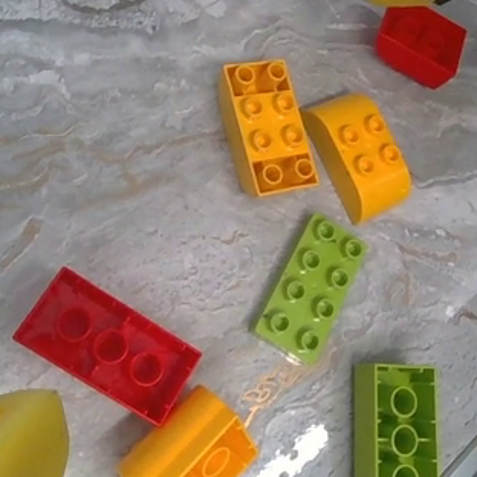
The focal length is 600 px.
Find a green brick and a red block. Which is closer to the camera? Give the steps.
Green brick: at (396, 442), depth ≈ 26.3 cm
Red block: at (83, 330), depth ≈ 22.6 cm
Comparison: 22.6 < 26.3
Answer: red block
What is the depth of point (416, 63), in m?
0.317
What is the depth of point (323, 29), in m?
0.323
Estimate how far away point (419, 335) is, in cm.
29.6
